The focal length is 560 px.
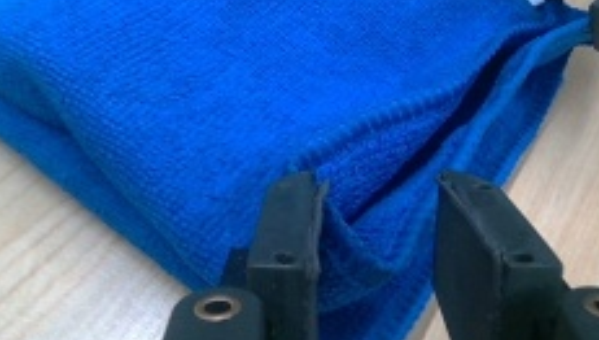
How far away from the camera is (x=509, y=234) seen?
0.078m

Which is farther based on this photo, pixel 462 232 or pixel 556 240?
pixel 556 240

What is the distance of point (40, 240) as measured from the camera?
14.2 centimetres

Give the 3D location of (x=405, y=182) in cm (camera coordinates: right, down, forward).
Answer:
(2.7, 0.3, 14.0)

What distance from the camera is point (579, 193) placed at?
173 mm

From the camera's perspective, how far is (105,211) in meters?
0.142

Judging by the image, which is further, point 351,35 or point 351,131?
point 351,35

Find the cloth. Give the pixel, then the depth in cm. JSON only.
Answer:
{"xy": [265, 58], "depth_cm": 15.2}

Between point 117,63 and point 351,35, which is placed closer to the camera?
point 117,63

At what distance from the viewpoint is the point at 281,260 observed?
0.246ft

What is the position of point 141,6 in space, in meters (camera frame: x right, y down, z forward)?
(-0.042, -0.043, 0.152)

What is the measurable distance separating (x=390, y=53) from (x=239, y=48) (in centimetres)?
4.5

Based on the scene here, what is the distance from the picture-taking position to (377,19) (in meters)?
0.171

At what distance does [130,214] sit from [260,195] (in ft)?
0.140

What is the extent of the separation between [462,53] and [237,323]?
0.133 meters

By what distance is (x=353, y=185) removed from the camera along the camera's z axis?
0.403 ft

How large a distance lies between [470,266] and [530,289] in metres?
0.012

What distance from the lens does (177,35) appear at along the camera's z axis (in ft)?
0.494
